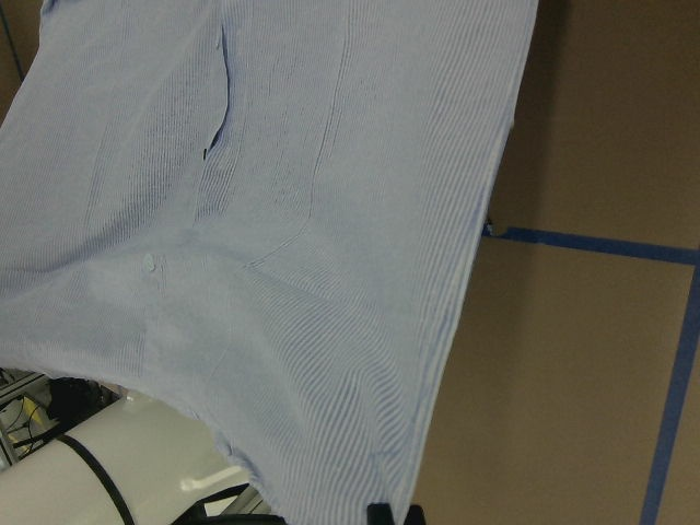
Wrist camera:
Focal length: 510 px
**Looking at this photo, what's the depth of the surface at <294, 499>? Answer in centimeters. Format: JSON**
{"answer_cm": 19.5}

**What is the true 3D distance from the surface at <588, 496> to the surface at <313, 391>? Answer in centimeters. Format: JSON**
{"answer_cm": 28.4}

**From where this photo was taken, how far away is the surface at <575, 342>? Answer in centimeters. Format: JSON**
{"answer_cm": 35.6}

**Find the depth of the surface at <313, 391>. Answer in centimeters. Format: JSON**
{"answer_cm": 23.9}

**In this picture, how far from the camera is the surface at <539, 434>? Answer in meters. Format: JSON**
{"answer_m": 0.401}

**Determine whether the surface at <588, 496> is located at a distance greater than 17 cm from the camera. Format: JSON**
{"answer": true}

